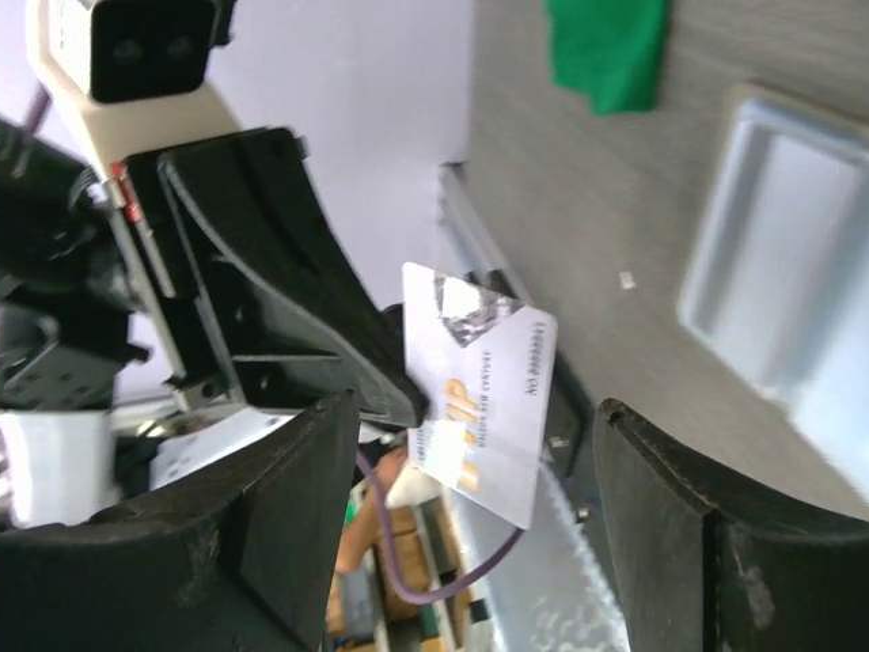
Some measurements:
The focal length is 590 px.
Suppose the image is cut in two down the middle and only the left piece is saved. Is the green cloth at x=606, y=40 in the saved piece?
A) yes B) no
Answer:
B
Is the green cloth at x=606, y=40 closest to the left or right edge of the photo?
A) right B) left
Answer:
A
